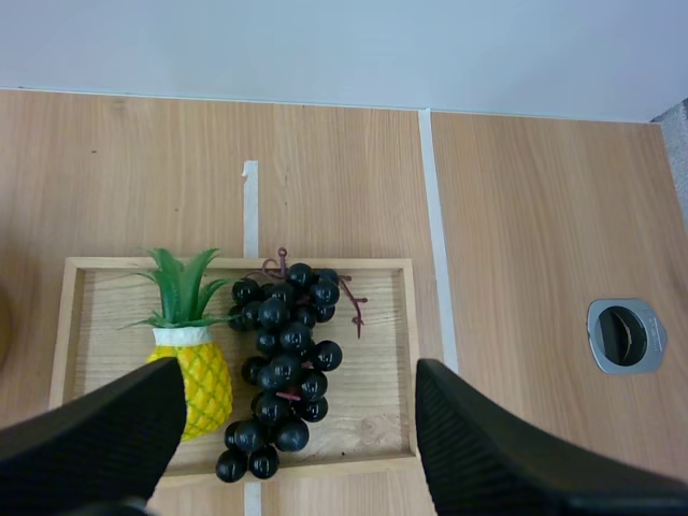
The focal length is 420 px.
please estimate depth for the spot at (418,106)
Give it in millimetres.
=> Its depth is about 401 millimetres.
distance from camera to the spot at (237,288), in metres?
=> About 0.301 metres.
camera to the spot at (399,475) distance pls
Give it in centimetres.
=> 32.6 centimetres, roughly.
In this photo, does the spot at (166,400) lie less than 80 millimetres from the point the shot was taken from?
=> No.
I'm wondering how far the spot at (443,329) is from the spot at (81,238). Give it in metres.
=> ~0.306 metres
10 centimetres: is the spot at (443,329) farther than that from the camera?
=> Yes.
